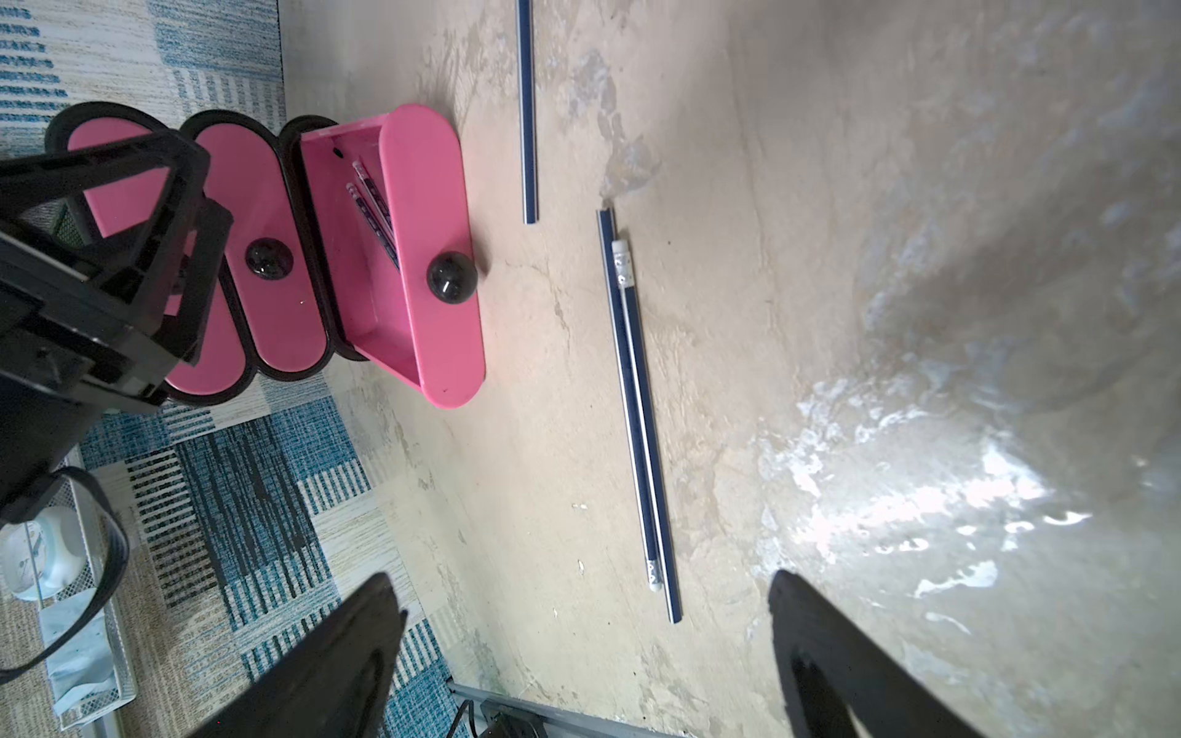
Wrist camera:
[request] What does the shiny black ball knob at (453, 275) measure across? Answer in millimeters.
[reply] 30 millimeters
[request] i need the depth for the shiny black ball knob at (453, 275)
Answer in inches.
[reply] 10.0 inches
